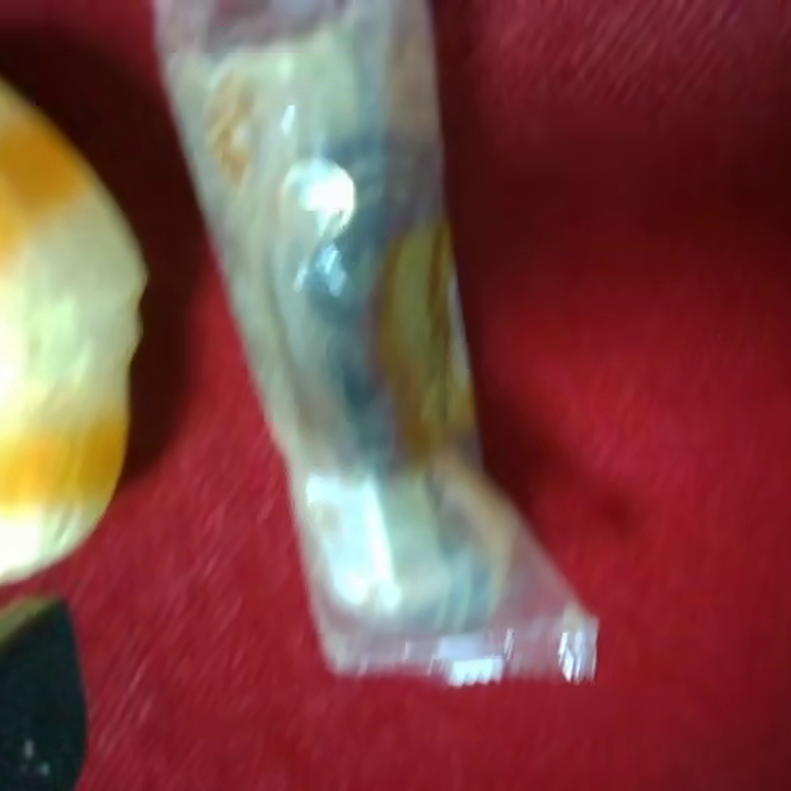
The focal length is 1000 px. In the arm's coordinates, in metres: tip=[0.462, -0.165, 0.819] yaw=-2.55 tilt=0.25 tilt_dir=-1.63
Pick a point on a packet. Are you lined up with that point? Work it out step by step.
Packet: pixel (12, 378)
Spot straight below the gripper: (444, 526)
Error right in the image ≈ -0.065 m
Error up in the image ≈ 0.028 m
Image right, in the arm's axes = (cos(yaw), sin(yaw)) = (cos(-2.55), sin(-2.55)) = (-0.830, -0.558)
Image up, in the arm's axes = (-sin(yaw), cos(yaw)) = (0.558, -0.830)
Move = error right · image right + error up · image up = -0.065 · (-0.830, -0.558) + 0.028 · (0.558, -0.830) = (0.070, 0.013) m
New position = tip + move = (0.462, -0.165) + (0.070, 0.013) = (0.532, -0.152) m
Length of the move = √(0.070² + 0.013²) = 0.071 m
Lined up (within 0.02 m)? 0.071 ≥ 0.02, so no
